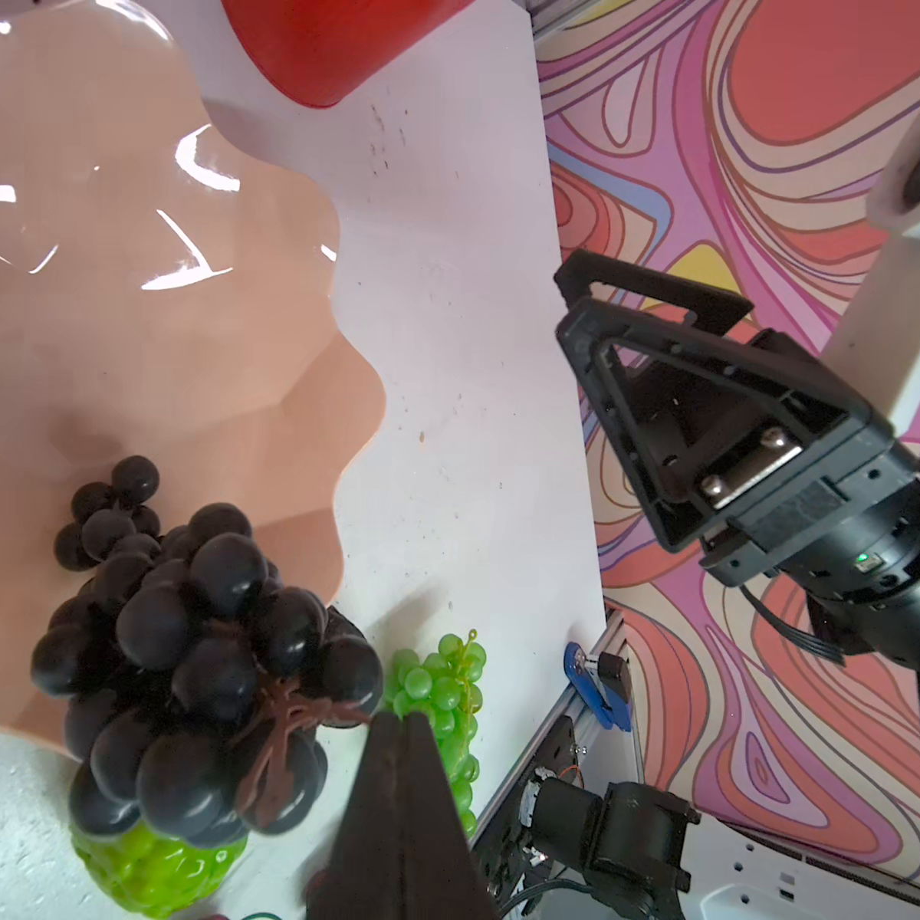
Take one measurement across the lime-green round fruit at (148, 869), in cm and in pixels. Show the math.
Physical span ≈ 5.4 cm
Opposite edges: (81, 859), (221, 881)
Span in the image = √((221 - 81)² + (881 - 859)²) = 142 px
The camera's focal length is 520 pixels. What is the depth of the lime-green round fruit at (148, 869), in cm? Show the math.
Distance = focal length × physical span / span in the image = 520 × 5.4 / 142 = 19.8 cm
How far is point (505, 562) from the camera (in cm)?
50.3
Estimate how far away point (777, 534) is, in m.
0.166
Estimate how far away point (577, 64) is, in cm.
61.5
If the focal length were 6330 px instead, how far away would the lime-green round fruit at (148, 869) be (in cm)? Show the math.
Distance = focal length × physical span / span in the image = 6330 × 5.4 / 142 = 240.7 cm
